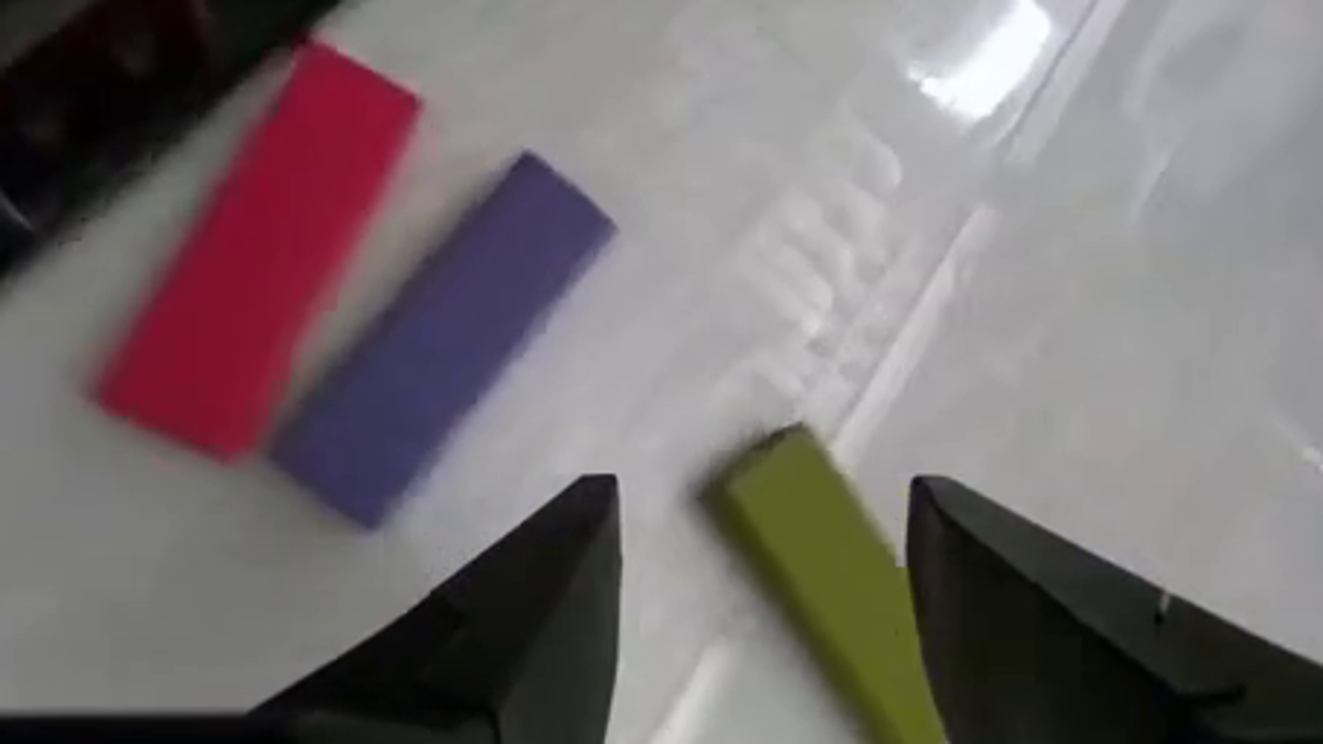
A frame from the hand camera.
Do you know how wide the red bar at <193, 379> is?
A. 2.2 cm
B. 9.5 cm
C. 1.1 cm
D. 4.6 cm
A.
